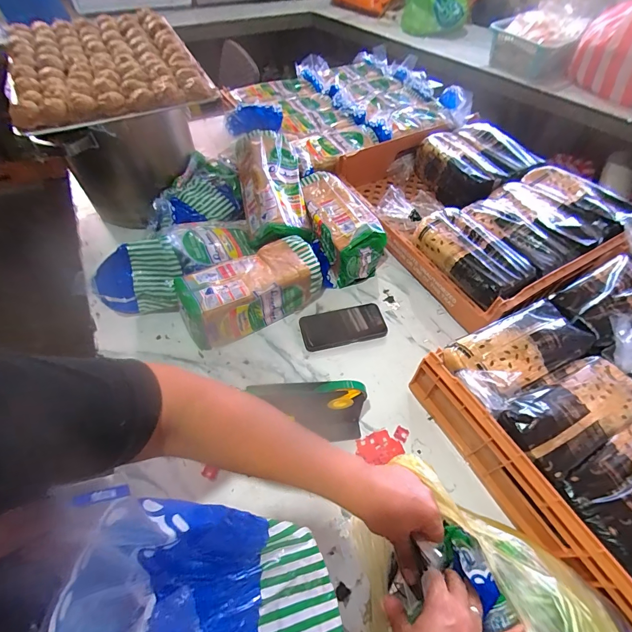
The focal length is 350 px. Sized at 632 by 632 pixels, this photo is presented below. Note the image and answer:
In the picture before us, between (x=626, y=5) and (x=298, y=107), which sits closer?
(x=298, y=107)

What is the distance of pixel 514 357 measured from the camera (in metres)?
0.53

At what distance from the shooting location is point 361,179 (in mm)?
934

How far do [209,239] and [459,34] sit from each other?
2.17 meters

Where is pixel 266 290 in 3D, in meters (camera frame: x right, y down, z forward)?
(-0.090, -0.048, 0.643)

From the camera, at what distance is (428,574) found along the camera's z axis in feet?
1.20

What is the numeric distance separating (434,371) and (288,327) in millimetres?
306

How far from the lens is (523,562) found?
14.28 inches

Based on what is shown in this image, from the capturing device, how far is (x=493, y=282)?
63.6cm

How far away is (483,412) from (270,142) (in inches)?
27.06

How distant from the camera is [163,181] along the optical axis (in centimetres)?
80.9

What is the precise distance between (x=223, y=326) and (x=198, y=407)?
35.3cm

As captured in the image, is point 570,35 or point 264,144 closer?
point 264,144

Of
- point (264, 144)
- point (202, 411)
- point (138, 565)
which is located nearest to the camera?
point (138, 565)

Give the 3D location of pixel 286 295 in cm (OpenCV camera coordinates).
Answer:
(-5.7, -4.1, 68.1)

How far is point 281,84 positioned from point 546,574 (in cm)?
136.7

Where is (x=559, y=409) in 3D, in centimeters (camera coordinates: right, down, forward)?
(33.7, 12.9, 47.5)

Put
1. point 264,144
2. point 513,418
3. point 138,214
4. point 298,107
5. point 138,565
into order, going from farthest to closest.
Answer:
point 298,107
point 138,214
point 264,144
point 513,418
point 138,565

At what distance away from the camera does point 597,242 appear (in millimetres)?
688

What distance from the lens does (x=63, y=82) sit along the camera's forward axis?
0.63 meters

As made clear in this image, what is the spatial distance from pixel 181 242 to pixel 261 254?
0.502 feet

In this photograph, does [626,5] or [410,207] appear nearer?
[410,207]

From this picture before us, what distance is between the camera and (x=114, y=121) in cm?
62.6
